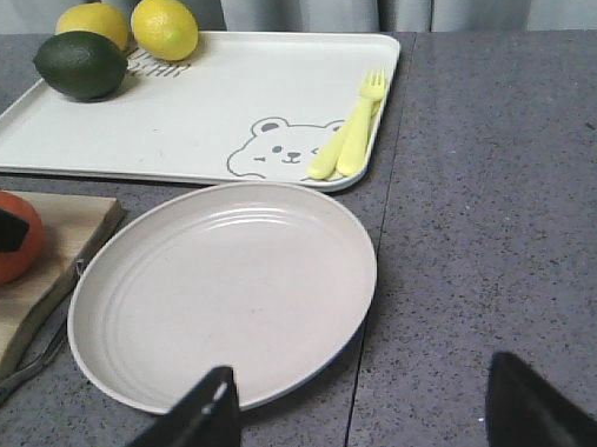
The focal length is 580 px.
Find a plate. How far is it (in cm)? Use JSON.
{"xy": [250, 278], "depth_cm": 40.5}
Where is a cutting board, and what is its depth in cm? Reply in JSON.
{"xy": [80, 222], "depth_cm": 45.0}
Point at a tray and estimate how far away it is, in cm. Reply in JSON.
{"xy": [241, 111], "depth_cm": 57.2}
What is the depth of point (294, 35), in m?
0.66
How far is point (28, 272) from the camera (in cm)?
41.5
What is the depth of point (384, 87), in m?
0.56
